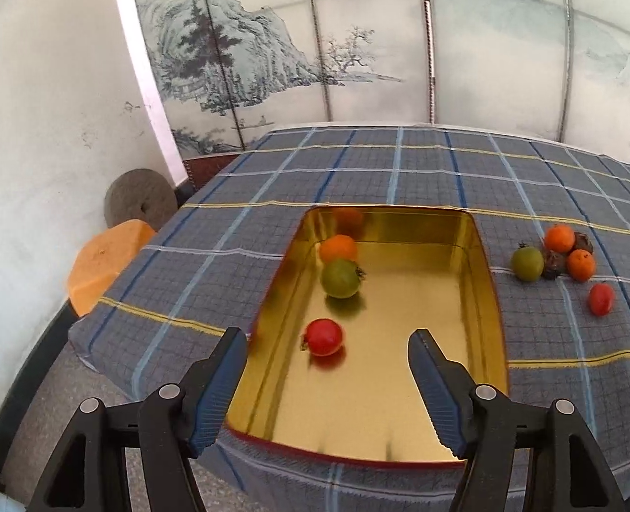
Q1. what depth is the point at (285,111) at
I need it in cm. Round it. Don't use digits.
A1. one hundred twenty-four centimetres

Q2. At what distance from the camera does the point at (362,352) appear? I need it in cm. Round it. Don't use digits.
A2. twenty-three centimetres

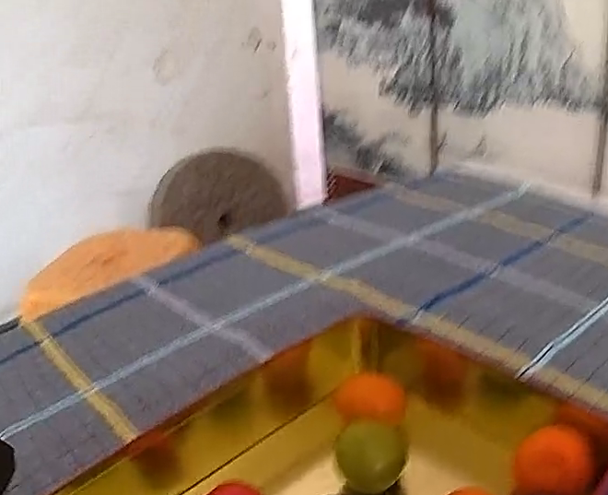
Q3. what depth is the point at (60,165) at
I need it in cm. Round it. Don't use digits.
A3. one hundred fifty-two centimetres

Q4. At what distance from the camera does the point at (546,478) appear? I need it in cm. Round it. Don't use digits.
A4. twenty-two centimetres

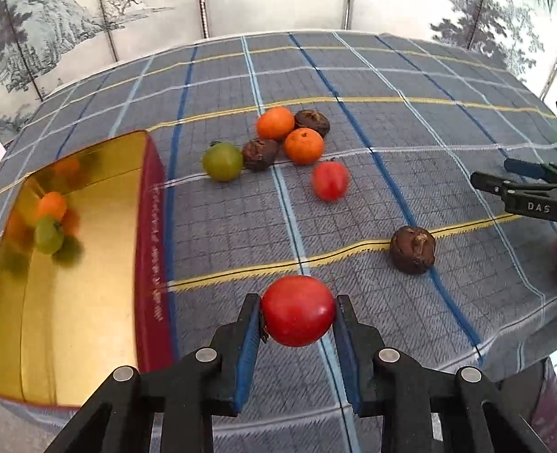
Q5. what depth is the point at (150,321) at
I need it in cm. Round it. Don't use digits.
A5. fifteen centimetres

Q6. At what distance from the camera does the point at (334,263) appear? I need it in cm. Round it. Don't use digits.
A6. twenty centimetres

